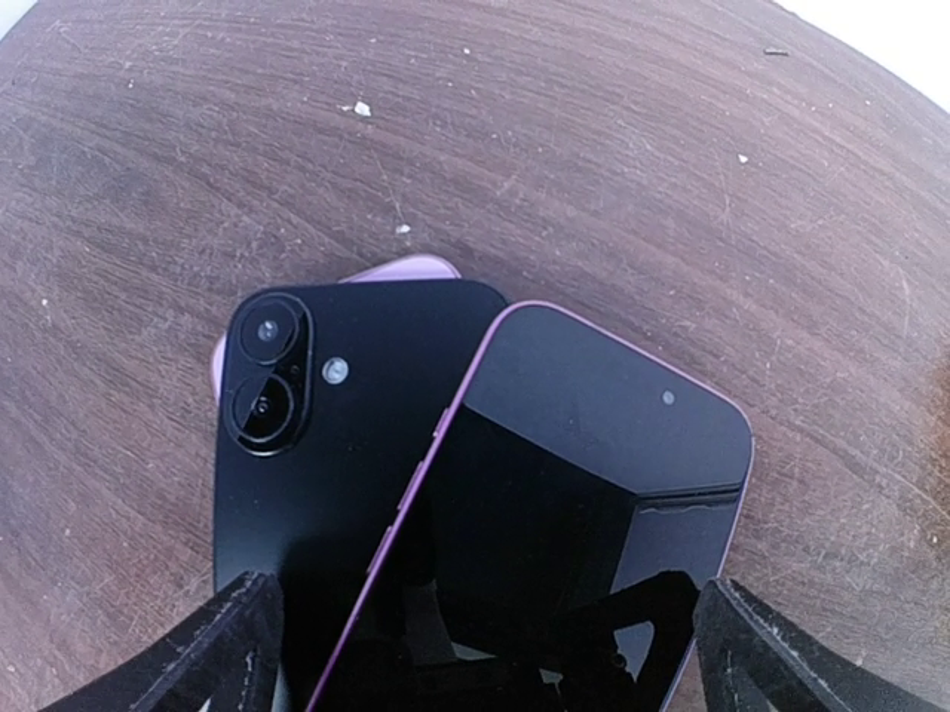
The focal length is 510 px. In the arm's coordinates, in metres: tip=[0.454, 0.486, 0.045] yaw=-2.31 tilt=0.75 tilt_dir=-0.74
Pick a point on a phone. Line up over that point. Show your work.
Phone: at (342, 378)
Spot straight below the gripper: (490, 618)
Error right in the picture ≈ -0.032 m
Error up in the picture ≈ 0.052 m
Picture right, in the arm's axes = (cos(yaw), sin(yaw)) = (cos(-2.31), sin(-2.31)) = (-0.674, -0.739)
Picture up, in the arm's axes = (-sin(yaw), cos(yaw)) = (0.739, -0.674)
Move = error right · picture right + error up · picture up = -0.032 · (-0.674, -0.739) + 0.052 · (0.739, -0.674) = (0.060, -0.011) m
New position = tip + move = (0.454, 0.486) + (0.060, -0.011) = (0.514, 0.475) m
Length of the move = √(0.060² + (-0.011)²) = 0.061 m
Lined up before the move (within 0.02 m)? 0.061 ≥ 0.02, so no
